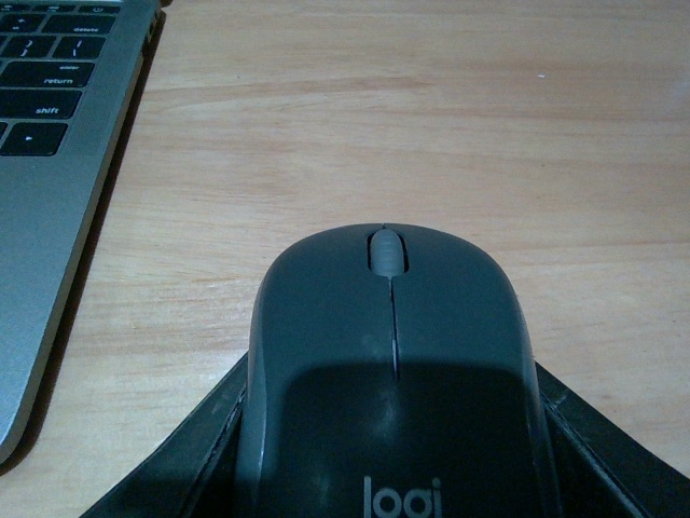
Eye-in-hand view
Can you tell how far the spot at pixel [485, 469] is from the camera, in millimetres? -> 66 mm
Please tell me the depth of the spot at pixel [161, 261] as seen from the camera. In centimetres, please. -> 13.5 cm
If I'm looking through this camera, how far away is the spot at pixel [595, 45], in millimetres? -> 234 mm
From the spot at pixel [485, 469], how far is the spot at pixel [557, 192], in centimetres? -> 12.8 cm
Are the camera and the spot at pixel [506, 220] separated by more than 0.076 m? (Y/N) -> Y
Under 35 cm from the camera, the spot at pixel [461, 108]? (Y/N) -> Y
